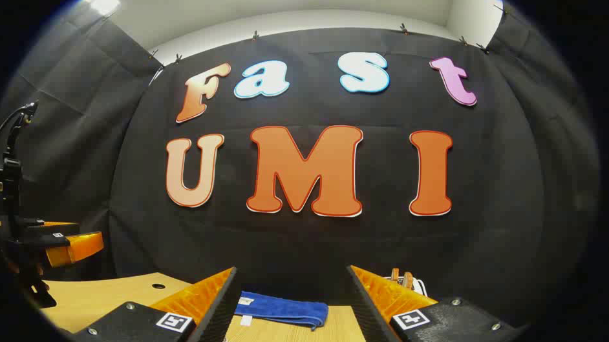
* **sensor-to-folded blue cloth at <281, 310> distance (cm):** 44
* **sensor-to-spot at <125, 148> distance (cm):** 74
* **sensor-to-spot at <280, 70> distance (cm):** 71
